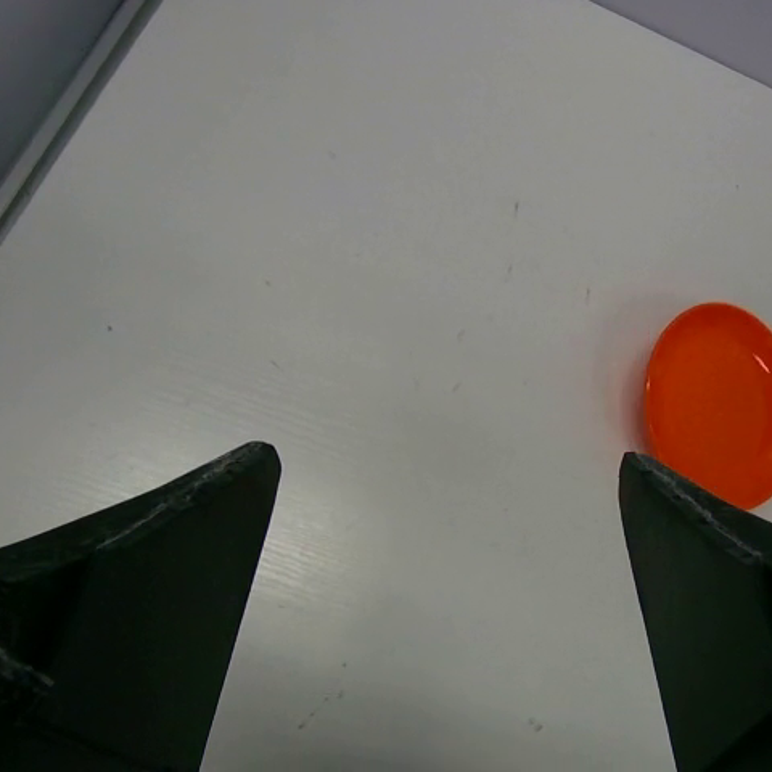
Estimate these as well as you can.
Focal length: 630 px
### gripper has to go left to reach the orange plate located at x=721, y=385? Return a boolean.
false

### Report the depth value at the orange plate located at x=721, y=385.
47.6 cm

